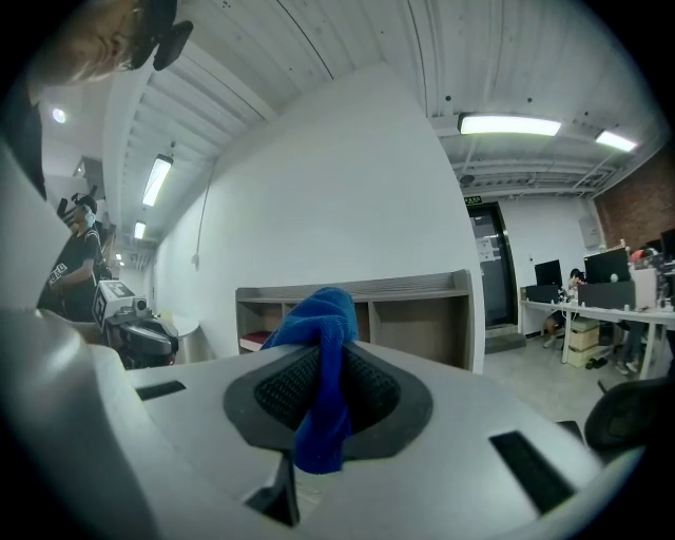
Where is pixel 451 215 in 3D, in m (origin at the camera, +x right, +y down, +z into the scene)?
(0.392, -0.169, 0.455)

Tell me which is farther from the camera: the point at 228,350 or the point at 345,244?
the point at 228,350

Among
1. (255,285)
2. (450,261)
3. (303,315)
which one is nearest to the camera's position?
(303,315)

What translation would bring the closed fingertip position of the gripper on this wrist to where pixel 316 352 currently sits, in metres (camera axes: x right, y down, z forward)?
(-0.005, 0.003, -0.013)

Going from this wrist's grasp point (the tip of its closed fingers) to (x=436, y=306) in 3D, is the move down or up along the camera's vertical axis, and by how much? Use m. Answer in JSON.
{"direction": "down", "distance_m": 0.077}

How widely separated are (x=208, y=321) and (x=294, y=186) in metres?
1.214

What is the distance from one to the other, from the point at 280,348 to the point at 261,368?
2.8 cm

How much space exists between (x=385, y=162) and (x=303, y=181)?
41.4 centimetres

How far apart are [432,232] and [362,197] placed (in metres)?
0.299

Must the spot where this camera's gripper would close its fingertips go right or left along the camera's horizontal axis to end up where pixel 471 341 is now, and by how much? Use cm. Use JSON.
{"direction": "right", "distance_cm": 33.8}

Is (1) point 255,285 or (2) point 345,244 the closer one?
(2) point 345,244

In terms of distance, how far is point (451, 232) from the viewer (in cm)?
45.1

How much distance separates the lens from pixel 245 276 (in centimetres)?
85.9

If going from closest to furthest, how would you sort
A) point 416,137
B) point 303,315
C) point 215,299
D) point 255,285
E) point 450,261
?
point 303,315
point 450,261
point 416,137
point 255,285
point 215,299

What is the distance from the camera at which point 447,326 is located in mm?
424

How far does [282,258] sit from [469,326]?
75.4 centimetres

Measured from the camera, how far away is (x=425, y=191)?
19.68 inches

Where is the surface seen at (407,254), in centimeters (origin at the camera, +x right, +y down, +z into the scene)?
(24.2, -3.7, 50.7)

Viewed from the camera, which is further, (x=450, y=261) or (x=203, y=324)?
(x=203, y=324)

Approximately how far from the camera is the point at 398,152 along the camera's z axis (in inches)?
21.95

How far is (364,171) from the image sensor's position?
613 mm

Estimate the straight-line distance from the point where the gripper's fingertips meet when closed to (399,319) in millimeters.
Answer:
464

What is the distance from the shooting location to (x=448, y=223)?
45.8 centimetres

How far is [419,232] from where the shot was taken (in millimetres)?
498

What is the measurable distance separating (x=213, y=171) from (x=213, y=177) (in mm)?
148

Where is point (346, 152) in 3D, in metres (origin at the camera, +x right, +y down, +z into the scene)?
(0.051, -0.543, 0.666)

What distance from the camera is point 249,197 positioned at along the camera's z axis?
954mm
